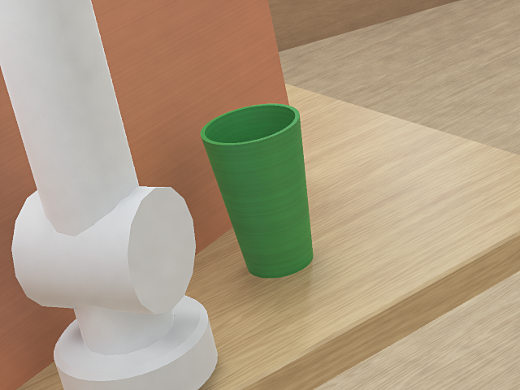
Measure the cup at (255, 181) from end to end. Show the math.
Actual span ≈ 11.9 cm
Edge pixels: (248, 107), (265, 277)
Span in the image = √((265 − 248)² + (277 − 107)²) = 171 px
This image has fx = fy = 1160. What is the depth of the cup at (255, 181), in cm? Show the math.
Depth = focal length × actual span / span in the image = 1160 × 11.9 / 171 = 80.7 cm
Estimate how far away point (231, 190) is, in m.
0.771
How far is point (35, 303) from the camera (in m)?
0.740
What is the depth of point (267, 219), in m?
0.775
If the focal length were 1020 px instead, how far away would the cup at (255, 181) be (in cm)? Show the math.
Depth = focal length × actual span / span in the image = 1020 × 11.9 / 171 = 71.0 cm
